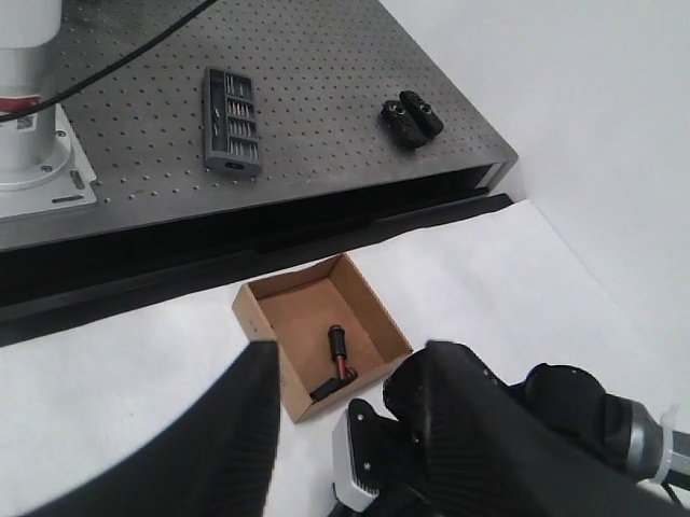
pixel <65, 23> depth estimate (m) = 0.681
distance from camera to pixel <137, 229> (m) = 0.548
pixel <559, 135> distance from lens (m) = 0.900
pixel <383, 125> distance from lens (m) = 0.846
